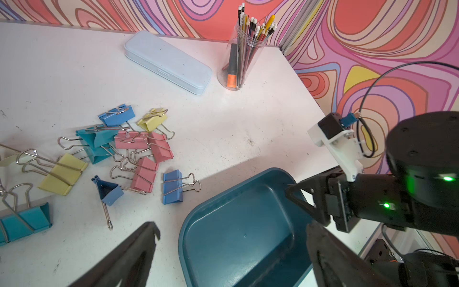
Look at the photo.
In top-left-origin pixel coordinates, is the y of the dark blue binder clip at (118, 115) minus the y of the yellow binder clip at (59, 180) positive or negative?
negative
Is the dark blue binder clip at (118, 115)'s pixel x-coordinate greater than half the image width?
no
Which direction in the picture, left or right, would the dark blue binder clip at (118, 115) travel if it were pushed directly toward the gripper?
right
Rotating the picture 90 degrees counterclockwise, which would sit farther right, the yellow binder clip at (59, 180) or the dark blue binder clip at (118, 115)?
the yellow binder clip
